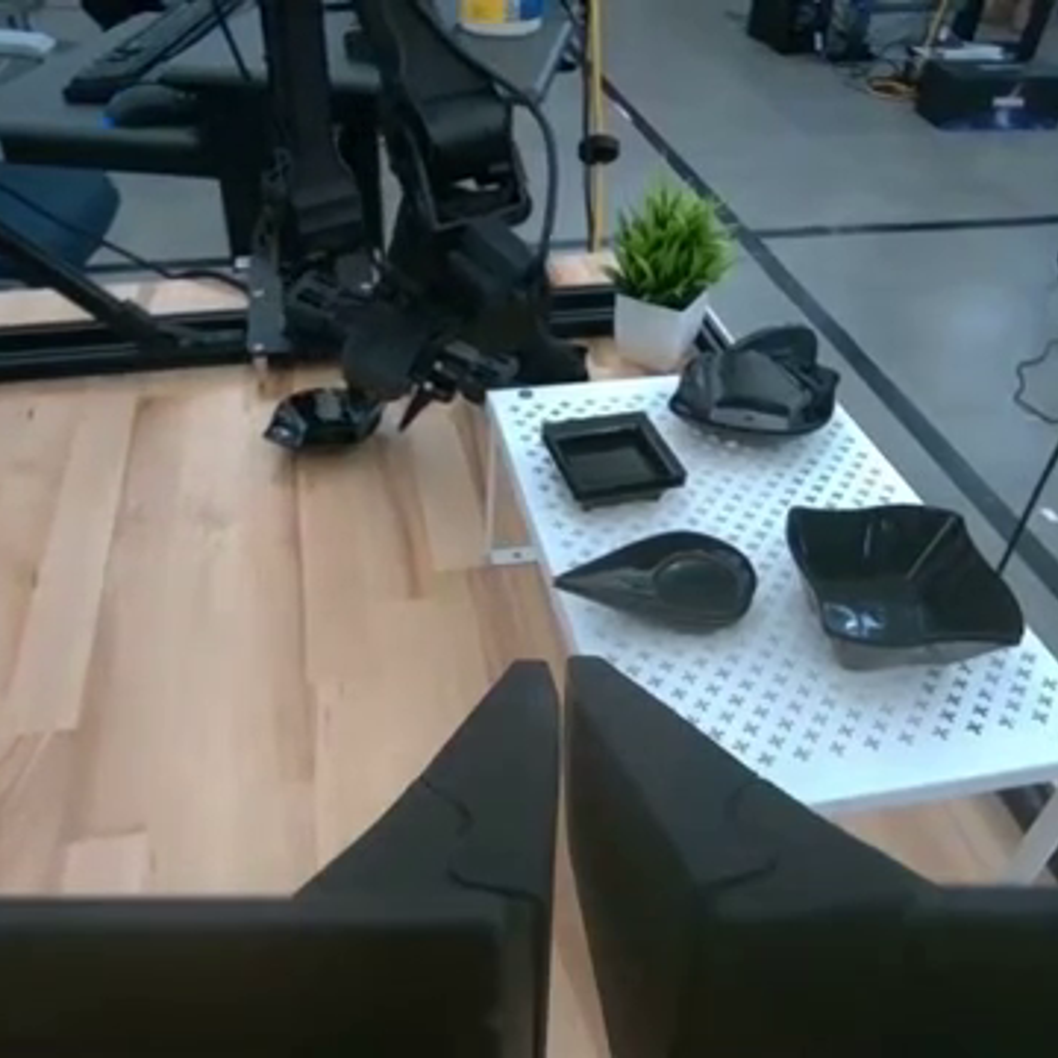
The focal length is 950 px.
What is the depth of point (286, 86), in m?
0.737
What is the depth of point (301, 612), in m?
0.643
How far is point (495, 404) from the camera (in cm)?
59.3
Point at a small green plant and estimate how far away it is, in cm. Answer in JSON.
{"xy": [671, 233], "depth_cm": 81.1}
